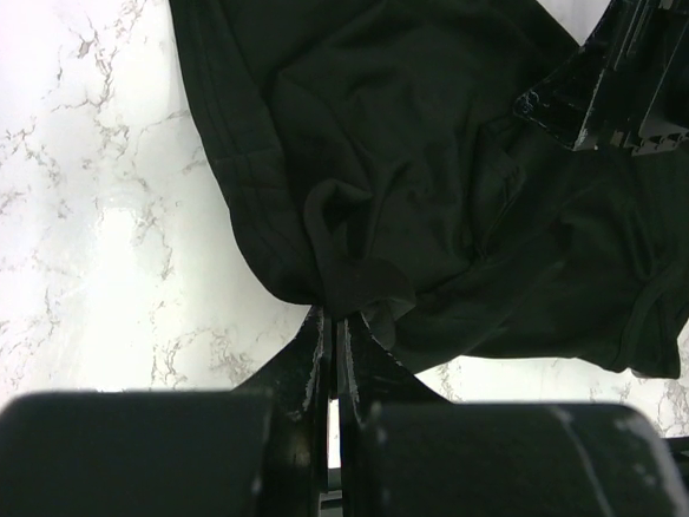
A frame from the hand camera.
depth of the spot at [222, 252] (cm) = 31.0
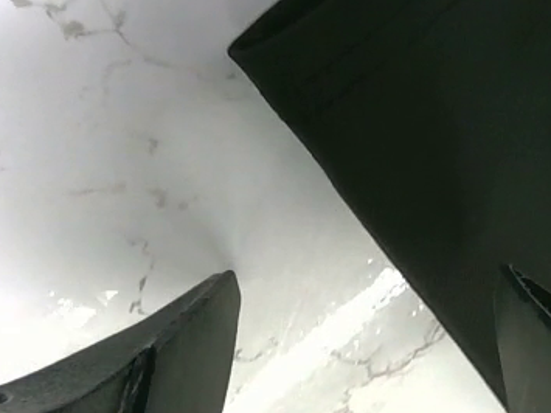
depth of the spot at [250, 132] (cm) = 14.3
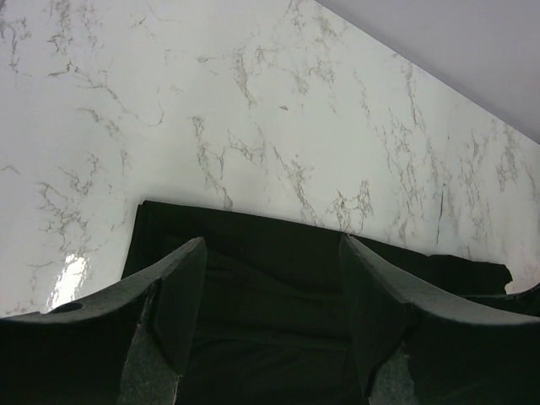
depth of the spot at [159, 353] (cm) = 9.2
